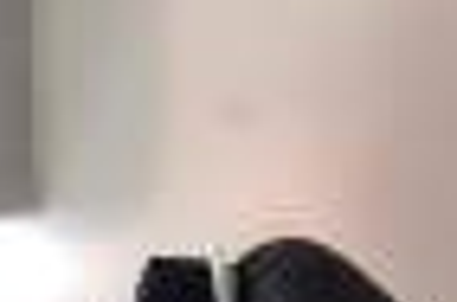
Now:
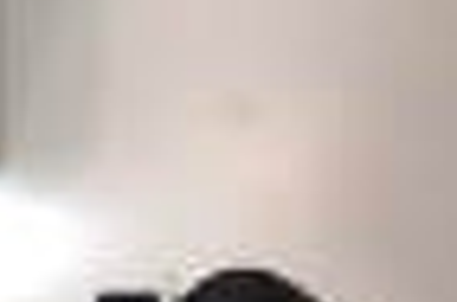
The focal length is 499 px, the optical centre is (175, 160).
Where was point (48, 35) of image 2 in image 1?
[104, 83]
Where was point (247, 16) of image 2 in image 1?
[323, 84]
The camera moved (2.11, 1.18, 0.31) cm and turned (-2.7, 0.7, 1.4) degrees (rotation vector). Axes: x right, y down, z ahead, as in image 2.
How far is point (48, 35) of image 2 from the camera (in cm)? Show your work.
Same point in image 1: (104, 83)
Lens distortion: too large to triangulate
Estimated depth: about 21.3 cm
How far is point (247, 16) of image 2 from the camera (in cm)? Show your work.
Same point in image 1: (323, 84)
Lens distortion: too large to triangulate
Estimated depth: about 14.3 cm
